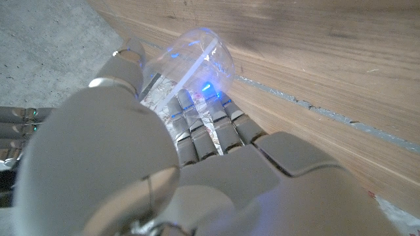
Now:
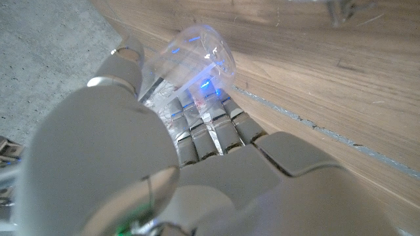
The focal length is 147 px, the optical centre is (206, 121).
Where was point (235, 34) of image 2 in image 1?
[226, 12]
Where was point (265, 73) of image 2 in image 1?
[258, 53]
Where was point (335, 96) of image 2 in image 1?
[329, 69]
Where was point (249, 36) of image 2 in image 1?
[240, 13]
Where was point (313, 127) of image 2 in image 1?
[309, 108]
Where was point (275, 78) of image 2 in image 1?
[268, 58]
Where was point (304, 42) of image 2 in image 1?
[295, 12]
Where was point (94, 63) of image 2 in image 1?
[90, 60]
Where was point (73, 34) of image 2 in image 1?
[67, 30]
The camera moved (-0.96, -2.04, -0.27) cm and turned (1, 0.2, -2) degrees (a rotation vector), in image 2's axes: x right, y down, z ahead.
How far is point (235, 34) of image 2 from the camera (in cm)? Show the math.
Match in image 1: (226, 12)
Lens distortion: small, but non-square pixels can throw off triangulation
Depth by eye: about 21.5 cm
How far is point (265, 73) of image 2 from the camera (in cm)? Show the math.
Match in image 1: (258, 53)
Lens distortion: small, but non-square pixels can throw off triangulation
Depth by eye: about 23.9 cm
